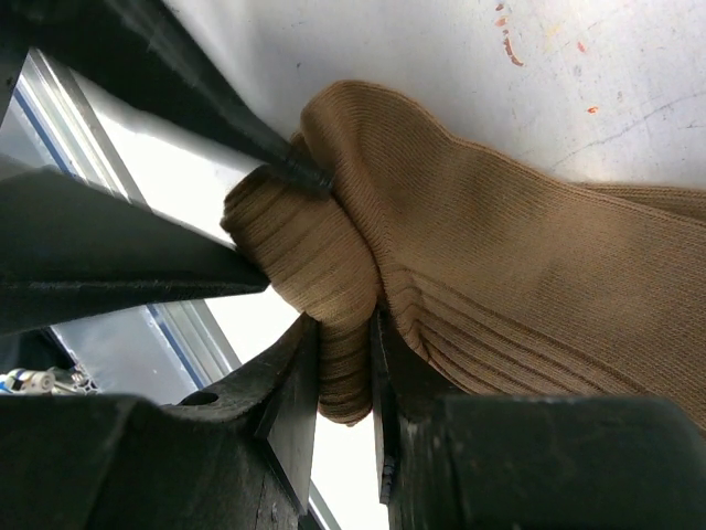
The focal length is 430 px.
Question: From the wrist camera view, is the tan sock on the gripper's left side? Reply YES or NO.
Answer: NO

Question: From this vantage point, how far off is the tan sock?
Answer: 11.2 centimeters

